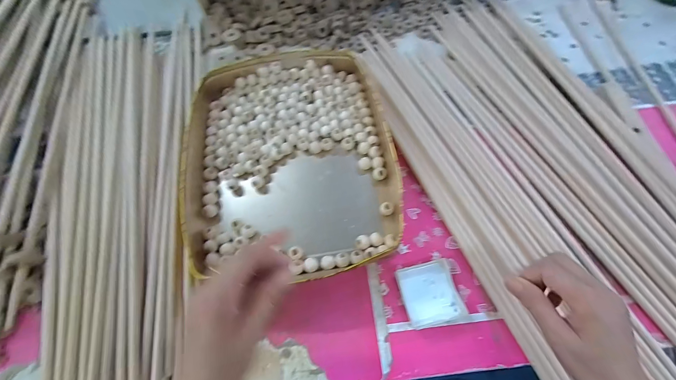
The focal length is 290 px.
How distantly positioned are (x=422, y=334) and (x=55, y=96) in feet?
2.331

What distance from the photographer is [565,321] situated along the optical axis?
267 mm

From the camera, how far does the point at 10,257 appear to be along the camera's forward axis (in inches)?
15.08

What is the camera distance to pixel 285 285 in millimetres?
262

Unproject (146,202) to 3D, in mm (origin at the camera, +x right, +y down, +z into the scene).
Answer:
(-283, 18, 422)

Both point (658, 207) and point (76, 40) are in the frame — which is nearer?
point (658, 207)

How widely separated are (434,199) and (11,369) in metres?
0.601

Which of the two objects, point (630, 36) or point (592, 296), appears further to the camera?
point (630, 36)

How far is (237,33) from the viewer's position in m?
0.565

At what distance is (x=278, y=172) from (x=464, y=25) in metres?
0.474

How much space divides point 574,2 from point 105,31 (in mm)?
964

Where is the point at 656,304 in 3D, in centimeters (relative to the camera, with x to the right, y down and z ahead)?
(40.6, 14.5, 36.5)

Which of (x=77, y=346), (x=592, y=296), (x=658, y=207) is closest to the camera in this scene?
(x=592, y=296)

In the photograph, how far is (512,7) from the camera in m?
0.602

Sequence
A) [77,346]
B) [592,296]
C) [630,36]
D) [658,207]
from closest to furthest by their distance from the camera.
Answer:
[592,296], [77,346], [658,207], [630,36]

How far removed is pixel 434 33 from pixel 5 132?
2.478 ft

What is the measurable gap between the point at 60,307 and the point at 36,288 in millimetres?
63

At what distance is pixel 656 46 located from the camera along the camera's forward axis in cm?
54.4

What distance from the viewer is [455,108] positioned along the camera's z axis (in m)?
0.501

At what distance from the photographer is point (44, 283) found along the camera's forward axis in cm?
37.8

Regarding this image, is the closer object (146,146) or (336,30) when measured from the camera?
(146,146)

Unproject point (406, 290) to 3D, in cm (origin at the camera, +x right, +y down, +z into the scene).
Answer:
(9.2, 13.4, 38.3)

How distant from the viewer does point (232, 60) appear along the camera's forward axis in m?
0.559
